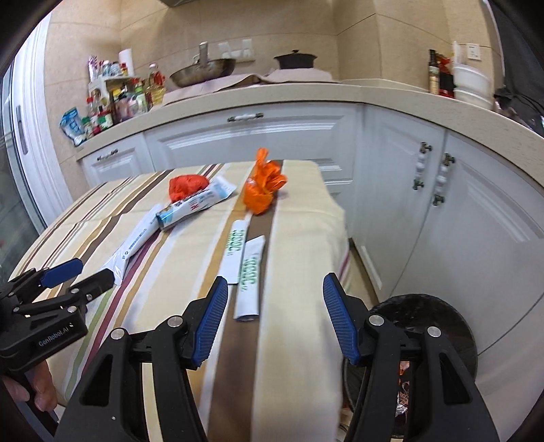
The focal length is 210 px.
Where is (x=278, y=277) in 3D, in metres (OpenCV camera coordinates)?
(0.003, 0.045, 0.188)

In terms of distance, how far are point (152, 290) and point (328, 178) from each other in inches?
28.70

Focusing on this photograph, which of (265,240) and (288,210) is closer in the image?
(265,240)

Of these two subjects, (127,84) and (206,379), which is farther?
(127,84)

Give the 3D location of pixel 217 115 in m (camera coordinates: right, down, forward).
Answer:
(-0.188, -0.373, 0.599)

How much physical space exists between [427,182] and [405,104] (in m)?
0.194

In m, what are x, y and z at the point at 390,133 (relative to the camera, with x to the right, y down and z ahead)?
(0.336, -0.278, 0.493)

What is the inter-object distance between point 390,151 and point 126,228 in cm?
67.2

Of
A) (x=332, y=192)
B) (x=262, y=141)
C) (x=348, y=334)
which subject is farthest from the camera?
(x=332, y=192)

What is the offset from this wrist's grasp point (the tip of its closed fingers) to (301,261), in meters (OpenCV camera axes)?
(0.024, -0.005, 0.072)

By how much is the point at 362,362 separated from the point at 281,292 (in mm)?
117

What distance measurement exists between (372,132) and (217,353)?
728 mm

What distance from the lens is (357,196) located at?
82.4 cm

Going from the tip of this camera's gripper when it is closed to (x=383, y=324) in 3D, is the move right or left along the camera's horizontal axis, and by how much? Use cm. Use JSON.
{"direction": "right", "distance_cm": 4.4}

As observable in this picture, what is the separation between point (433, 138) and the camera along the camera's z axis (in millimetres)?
322

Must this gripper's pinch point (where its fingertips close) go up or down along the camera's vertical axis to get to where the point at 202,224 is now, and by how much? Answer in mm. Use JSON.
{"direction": "up", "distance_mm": 42}

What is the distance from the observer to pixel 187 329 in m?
0.074

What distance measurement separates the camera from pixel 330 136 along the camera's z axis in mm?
671

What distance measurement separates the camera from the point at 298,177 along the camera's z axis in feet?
1.186

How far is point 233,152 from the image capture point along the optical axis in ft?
2.240

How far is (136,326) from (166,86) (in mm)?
1140

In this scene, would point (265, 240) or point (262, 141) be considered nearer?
point (265, 240)

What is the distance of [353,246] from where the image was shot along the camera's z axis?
1013 mm

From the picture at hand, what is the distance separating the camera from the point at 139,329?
0.145 m

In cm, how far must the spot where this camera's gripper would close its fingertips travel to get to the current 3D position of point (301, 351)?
5.4

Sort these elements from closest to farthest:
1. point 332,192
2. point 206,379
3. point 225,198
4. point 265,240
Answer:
point 206,379 → point 265,240 → point 225,198 → point 332,192

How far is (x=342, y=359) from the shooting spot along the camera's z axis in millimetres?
125
